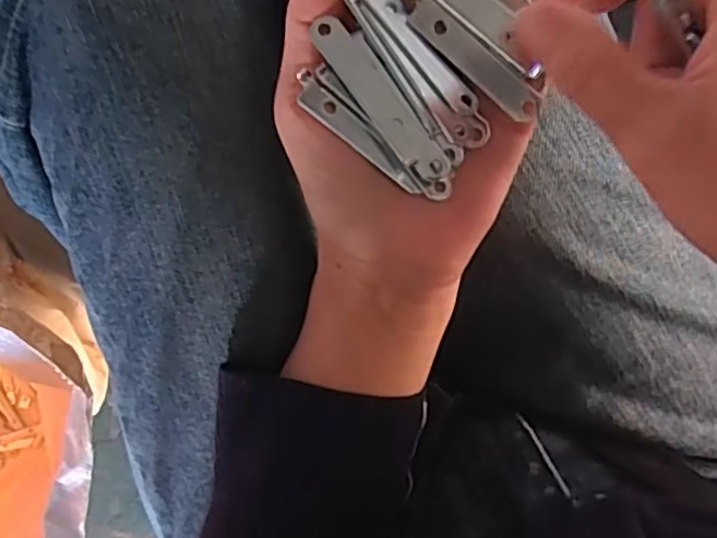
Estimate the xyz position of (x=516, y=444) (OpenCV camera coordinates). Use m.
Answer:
(0.069, 0.076, 0.296)

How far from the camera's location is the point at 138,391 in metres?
0.28

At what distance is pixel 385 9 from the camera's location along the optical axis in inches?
8.26

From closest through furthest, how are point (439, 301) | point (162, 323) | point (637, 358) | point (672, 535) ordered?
point (672, 535), point (439, 301), point (162, 323), point (637, 358)

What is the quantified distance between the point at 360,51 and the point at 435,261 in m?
0.07

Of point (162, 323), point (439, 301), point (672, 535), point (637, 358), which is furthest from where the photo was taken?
point (637, 358)

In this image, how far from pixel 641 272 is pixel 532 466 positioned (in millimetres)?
92

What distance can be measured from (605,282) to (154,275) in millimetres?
174

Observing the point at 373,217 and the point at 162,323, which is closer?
the point at 373,217

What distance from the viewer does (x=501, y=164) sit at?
22.2cm

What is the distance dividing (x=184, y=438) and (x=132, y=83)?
0.467ft

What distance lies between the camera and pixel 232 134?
9.38 inches

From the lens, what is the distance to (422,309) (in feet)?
0.77

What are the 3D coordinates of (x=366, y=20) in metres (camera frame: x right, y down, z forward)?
(0.002, -0.077, 0.210)

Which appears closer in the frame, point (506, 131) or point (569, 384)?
point (506, 131)

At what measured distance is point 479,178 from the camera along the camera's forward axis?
0.726 feet

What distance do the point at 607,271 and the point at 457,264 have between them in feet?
0.24

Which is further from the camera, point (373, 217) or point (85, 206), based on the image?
point (85, 206)

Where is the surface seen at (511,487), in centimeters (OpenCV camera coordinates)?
(6.4, 9.1, 28.5)

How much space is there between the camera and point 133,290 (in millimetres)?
258

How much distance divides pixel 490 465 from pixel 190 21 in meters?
0.22

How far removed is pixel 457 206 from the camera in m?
0.22

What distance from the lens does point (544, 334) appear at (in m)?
0.29
